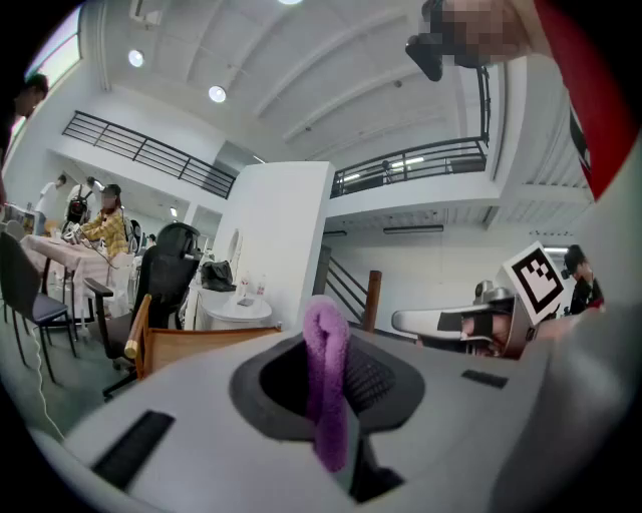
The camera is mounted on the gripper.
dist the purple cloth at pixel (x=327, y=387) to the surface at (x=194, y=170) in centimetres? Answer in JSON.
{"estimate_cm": 508}
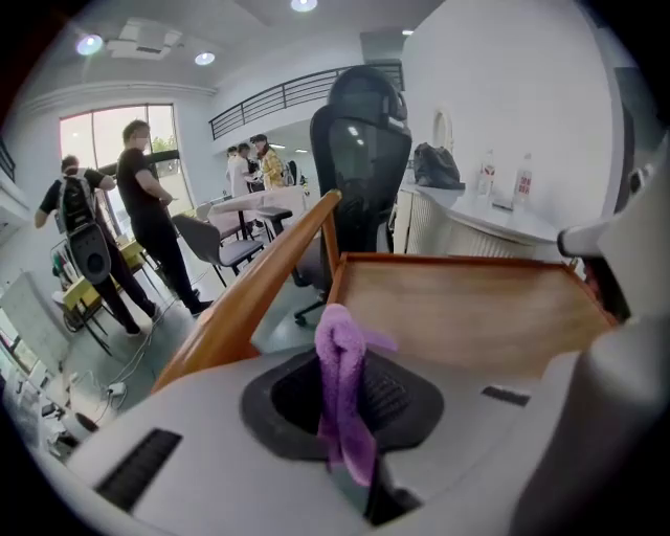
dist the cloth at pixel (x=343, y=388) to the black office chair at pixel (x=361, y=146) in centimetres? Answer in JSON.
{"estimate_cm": 51}
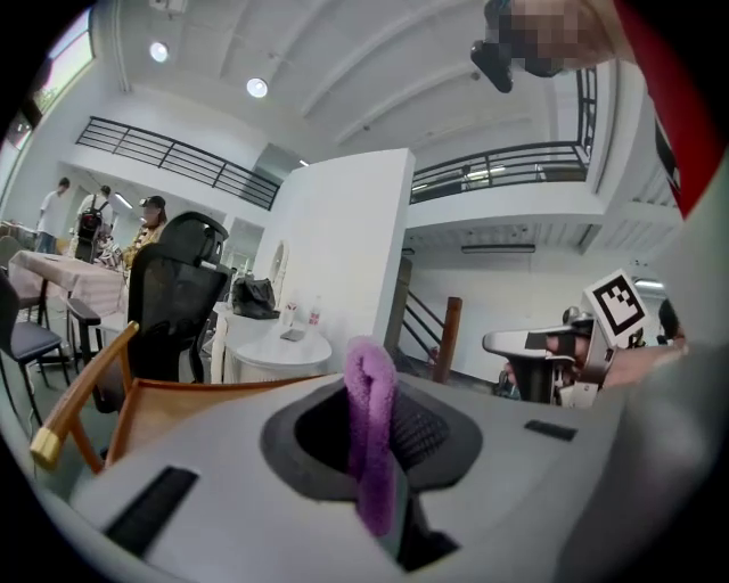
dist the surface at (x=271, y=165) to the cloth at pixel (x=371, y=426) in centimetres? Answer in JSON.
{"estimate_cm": 545}
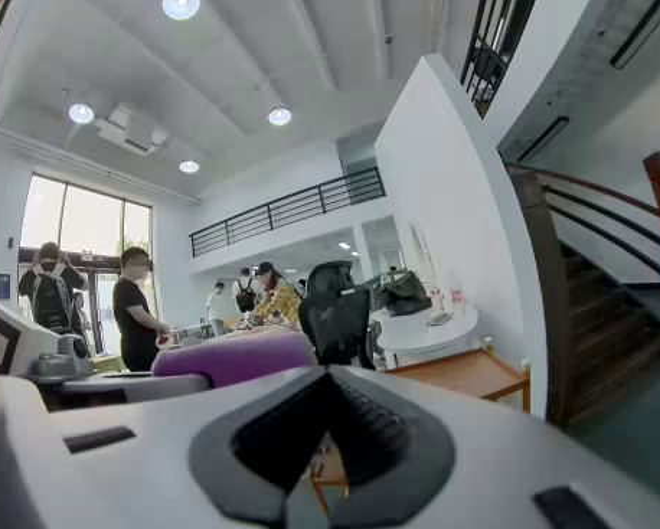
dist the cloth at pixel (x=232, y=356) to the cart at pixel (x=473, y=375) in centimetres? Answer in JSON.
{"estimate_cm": 64}
